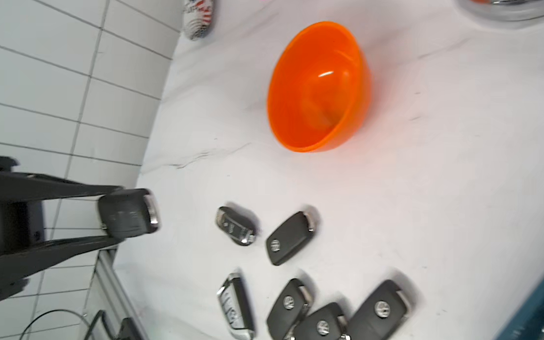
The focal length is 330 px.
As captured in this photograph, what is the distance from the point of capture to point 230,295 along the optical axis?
1.357ft

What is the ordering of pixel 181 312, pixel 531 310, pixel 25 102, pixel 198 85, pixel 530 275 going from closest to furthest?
pixel 531 310
pixel 530 275
pixel 181 312
pixel 198 85
pixel 25 102

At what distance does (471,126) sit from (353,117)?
0.315 ft

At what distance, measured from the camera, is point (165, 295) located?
559 mm

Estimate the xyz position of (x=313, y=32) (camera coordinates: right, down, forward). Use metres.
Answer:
(0.041, -0.119, 0.312)

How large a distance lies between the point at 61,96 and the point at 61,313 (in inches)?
17.28

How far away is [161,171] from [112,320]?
0.967 feet

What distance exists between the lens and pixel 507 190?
0.211 m

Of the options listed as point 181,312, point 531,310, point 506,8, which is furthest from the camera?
point 181,312

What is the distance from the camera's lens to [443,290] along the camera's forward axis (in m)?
0.235

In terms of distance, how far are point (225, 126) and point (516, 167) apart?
386 millimetres

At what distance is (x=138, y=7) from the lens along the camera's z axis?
69.7cm

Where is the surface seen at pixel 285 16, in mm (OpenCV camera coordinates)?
(22, -183, 440)

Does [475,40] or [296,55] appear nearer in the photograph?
[475,40]

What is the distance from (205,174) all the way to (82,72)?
325mm

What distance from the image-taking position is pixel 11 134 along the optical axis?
0.652 m

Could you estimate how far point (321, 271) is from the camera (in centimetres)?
33.0

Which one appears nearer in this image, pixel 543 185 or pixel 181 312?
pixel 543 185

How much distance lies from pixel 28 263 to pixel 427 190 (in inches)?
11.95

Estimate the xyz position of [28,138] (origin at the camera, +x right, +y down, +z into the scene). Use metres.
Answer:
(-0.408, -0.047, 0.667)

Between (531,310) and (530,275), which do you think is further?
(530,275)

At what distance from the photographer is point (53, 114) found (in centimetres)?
67.5

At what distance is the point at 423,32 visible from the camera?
285 millimetres
